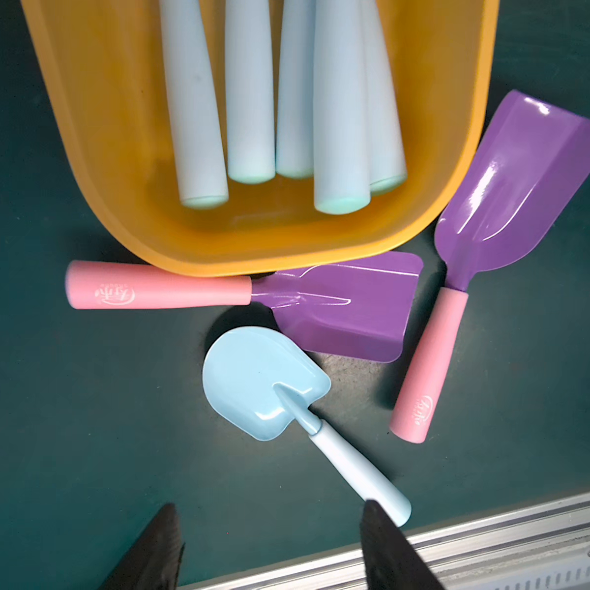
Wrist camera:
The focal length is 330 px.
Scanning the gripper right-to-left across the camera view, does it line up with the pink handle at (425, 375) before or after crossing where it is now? Before.
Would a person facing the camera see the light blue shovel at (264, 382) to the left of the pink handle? No.
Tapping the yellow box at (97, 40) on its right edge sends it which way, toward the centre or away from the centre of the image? Away from the centre.
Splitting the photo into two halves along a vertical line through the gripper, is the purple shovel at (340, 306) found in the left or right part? Right.
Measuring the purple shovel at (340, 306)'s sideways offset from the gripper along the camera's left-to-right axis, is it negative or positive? Positive.
